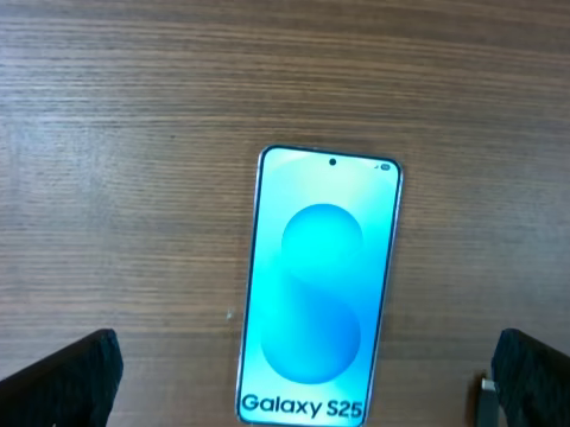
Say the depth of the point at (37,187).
Around 191 millimeters

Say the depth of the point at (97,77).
Around 186 millimeters

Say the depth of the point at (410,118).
Around 191 millimeters

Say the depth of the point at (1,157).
Around 189 millimeters

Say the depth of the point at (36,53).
Around 184 millimeters

